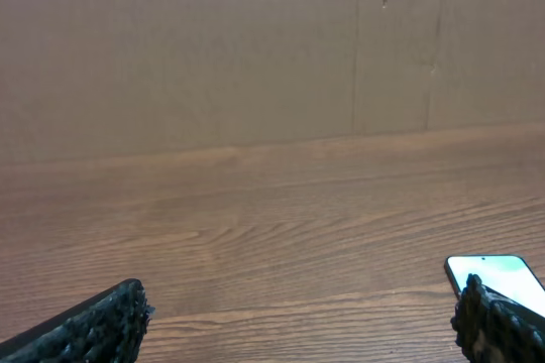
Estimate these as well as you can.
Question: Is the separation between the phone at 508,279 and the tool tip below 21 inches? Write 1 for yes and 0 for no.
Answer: 1

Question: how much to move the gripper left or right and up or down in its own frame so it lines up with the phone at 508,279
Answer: 7.3 inches right and 5.5 inches down

